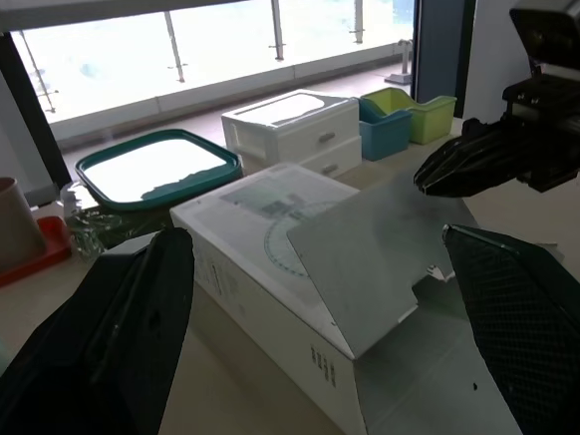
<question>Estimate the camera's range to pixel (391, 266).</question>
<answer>23.9 centimetres.</answer>
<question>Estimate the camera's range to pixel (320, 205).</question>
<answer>36.9 centimetres.</answer>
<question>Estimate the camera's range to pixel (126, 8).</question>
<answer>74.1 centimetres.</answer>
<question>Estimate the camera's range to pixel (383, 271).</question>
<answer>23.5 centimetres.</answer>
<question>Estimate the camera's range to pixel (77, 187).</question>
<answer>52.6 centimetres.</answer>
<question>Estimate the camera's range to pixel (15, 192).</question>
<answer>45.0 centimetres.</answer>
